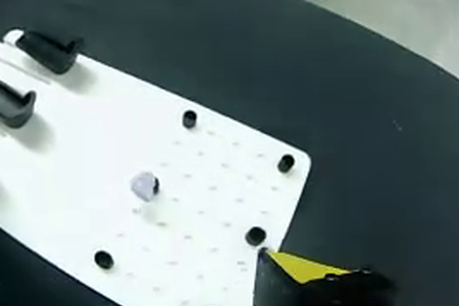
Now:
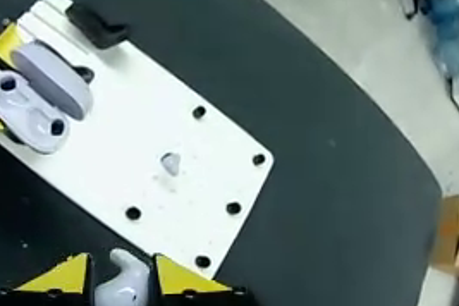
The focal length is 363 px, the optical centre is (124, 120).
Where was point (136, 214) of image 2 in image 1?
[108, 260]
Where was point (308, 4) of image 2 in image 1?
[362, 15]
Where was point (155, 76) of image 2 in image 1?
[128, 88]
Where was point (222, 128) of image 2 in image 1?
[226, 132]
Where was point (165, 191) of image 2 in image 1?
[151, 226]
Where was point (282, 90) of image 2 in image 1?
[308, 74]
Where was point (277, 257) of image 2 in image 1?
hidden
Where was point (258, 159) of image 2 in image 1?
[285, 162]
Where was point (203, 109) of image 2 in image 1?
[194, 113]
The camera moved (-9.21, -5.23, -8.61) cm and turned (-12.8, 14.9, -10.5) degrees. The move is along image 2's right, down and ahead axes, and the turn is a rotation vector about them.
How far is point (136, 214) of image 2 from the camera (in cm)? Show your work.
Same point in image 1: (108, 260)
Lens distortion: too large to triangulate
Depth: about 31.0 cm
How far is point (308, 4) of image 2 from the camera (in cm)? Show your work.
Same point in image 1: (362, 15)
Lens distortion: too large to triangulate
Depth: about 162.0 cm
